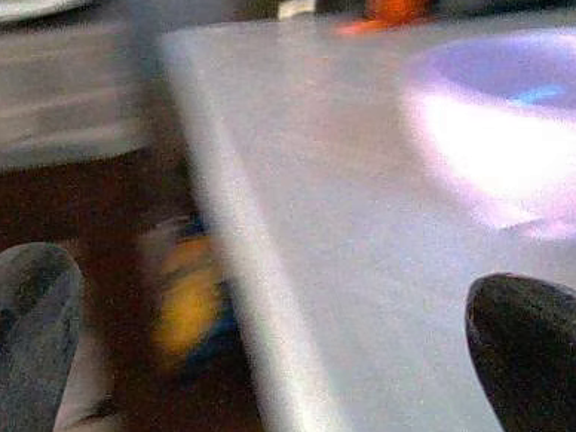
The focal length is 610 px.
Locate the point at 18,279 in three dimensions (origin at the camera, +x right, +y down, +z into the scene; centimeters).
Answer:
(-3.7, 0.9, 8.0)

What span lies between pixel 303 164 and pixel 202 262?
49.4cm

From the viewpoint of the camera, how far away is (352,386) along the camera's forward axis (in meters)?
0.188

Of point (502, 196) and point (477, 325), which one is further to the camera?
point (502, 196)

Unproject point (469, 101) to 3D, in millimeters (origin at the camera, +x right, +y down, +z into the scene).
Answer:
(72, -45, 250)

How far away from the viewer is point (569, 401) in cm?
7.6

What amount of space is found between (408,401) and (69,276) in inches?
4.72

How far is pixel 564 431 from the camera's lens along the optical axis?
0.077 meters

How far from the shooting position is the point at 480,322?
10.1cm

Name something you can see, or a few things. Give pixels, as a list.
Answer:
- lilac bowl (567, 120)

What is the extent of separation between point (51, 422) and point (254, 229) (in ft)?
0.700

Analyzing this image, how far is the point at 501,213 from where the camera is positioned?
27.5 cm

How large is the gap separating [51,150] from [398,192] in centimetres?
22.8

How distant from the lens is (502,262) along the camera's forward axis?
0.241 meters

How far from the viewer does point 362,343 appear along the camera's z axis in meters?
0.203

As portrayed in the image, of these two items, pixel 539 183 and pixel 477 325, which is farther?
pixel 539 183

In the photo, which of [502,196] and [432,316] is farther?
[502,196]

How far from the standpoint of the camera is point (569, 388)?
0.076 metres
